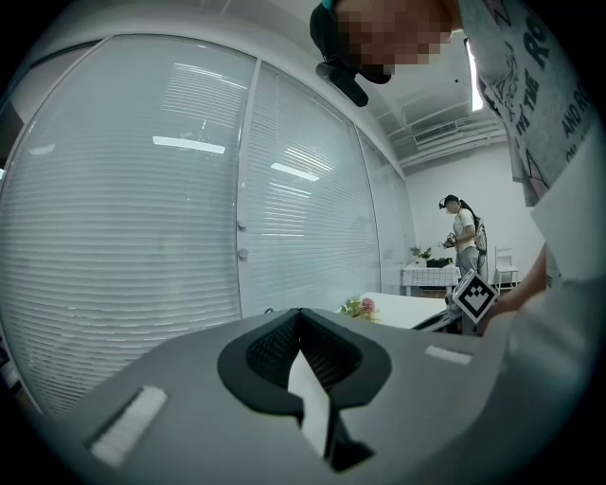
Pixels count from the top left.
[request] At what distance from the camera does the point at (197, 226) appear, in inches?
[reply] The point at (197, 226) sits about 14.8 in away.
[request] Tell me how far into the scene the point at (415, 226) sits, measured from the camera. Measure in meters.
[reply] It's about 2.529 m away.
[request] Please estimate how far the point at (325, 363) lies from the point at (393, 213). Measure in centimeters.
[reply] My estimate is 194.9 cm.
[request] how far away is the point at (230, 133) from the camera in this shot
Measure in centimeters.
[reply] Somewhere near 45.4 cm.
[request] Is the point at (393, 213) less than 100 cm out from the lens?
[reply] no
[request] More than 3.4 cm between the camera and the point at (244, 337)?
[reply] yes
